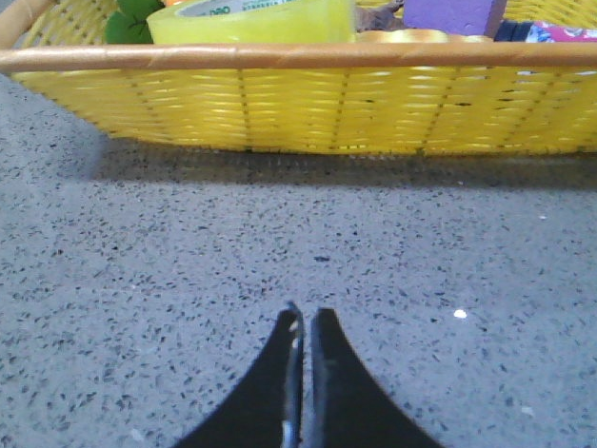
Q: Depth of the spot at (34, 158) from the viewer? A rough figure will do.
A: 25 cm
Q: Estimate depth: the spot at (93, 371). A rough figure will do.
A: 16 cm
Q: Which of these is closer to the viewer: the spot at (132, 433) or the spot at (528, 231)?
A: The spot at (132, 433)
Q: Depth estimate for the spot at (445, 350), please. A rough figure will do.
A: 16 cm
Q: The spot at (161, 134) — depth? A rough figure will do.
A: 24 cm
Q: Let me know the depth of the spot at (163, 216). A rough figure will do.
A: 21 cm
Q: Find the distance between the spot at (93, 371) and the spot at (528, 231). A rough figure will do.
A: 19 cm
Q: Please estimate how far the spot at (132, 433) lies from the spot at (34, 158). A rough figure will do.
A: 17 cm
